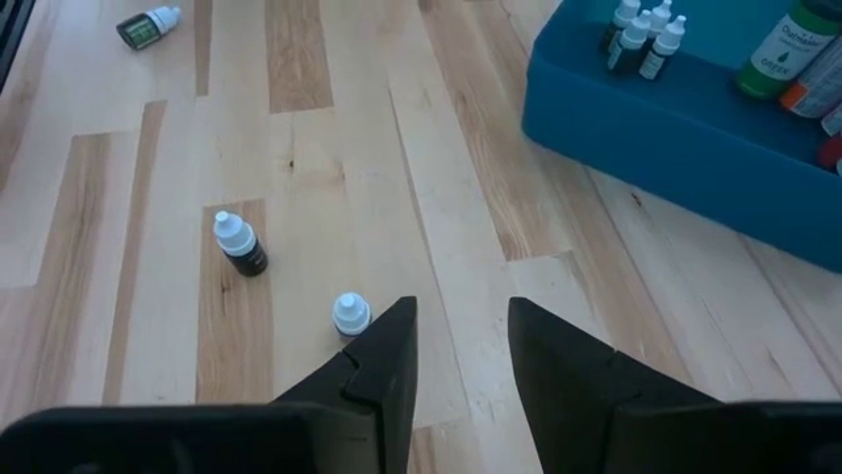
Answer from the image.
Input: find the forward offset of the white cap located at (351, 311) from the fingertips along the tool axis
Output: 7.4 cm from the fingertips.
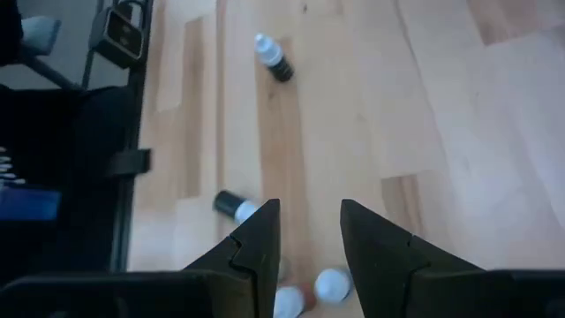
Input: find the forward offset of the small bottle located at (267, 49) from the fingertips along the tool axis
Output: 13.9 cm from the fingertips.
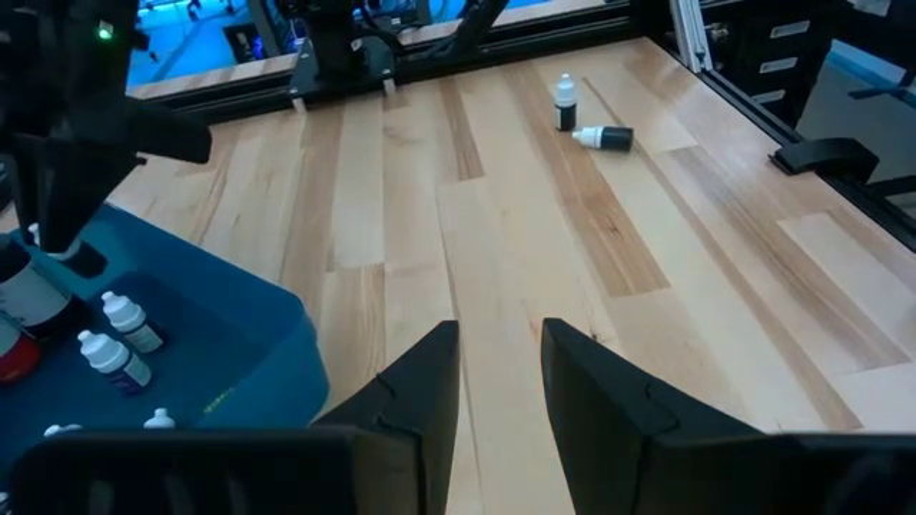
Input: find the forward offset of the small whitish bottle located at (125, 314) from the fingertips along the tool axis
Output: 16.1 cm from the fingertips.
